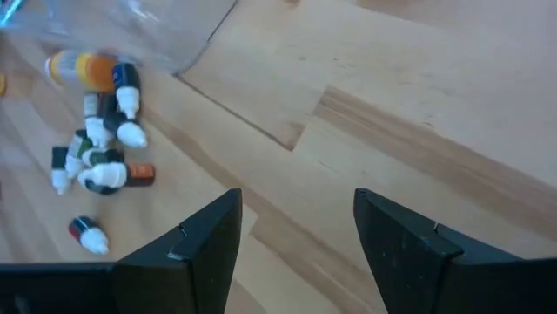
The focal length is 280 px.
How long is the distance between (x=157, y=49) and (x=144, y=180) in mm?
111

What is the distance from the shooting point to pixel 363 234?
96 mm

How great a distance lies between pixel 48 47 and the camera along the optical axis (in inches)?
13.78

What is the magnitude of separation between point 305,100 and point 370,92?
37 mm

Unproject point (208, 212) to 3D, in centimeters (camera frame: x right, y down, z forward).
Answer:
(-2.1, 1.7, 8.4)

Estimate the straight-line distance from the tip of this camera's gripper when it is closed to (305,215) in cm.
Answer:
5.2

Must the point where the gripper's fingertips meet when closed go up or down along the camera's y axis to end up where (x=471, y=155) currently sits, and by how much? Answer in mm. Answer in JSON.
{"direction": "up", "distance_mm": 19}

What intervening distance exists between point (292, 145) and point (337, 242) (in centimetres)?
5.9

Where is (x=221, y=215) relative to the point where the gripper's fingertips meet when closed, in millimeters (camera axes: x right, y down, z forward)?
(-27, -1, -29)

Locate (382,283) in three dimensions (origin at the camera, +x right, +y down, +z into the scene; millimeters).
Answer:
(32, 39, 85)

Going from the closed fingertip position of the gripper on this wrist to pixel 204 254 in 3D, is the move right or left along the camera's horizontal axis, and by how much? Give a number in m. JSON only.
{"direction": "left", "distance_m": 0.028}

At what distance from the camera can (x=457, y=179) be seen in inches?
4.88

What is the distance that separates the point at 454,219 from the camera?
123 millimetres

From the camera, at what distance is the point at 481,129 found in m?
0.121

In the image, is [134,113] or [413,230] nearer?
[413,230]

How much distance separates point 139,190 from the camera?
9.23 inches

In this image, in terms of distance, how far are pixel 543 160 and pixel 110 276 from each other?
0.481 feet

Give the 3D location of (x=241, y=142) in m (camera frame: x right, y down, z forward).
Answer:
(-0.024, -0.009, 0.186)

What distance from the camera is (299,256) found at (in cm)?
15.8

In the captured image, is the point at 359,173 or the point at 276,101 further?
the point at 276,101

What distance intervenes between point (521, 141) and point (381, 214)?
79 mm

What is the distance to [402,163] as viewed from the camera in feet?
0.445

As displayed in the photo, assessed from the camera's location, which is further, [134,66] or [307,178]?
[134,66]

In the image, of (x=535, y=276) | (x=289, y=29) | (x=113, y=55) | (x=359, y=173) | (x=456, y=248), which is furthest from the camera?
(x=113, y=55)

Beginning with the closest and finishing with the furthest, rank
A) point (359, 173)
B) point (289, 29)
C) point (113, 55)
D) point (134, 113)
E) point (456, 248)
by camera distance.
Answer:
1. point (456, 248)
2. point (359, 173)
3. point (289, 29)
4. point (134, 113)
5. point (113, 55)

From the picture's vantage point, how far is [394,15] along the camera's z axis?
0.143 metres

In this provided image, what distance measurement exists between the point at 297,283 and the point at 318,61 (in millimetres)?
126
